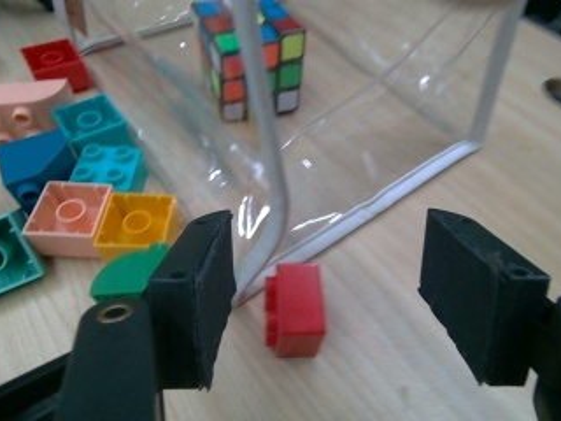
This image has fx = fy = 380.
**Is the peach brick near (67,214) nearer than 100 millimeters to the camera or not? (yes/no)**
no

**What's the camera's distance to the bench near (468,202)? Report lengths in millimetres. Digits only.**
233

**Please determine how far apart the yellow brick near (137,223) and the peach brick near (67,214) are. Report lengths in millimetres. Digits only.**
35

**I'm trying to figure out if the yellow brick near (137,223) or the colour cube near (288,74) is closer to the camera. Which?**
yellow brick

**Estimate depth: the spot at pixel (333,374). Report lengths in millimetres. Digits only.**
169

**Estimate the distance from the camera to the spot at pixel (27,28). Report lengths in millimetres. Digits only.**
319

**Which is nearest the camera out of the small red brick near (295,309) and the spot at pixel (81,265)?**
small red brick near (295,309)

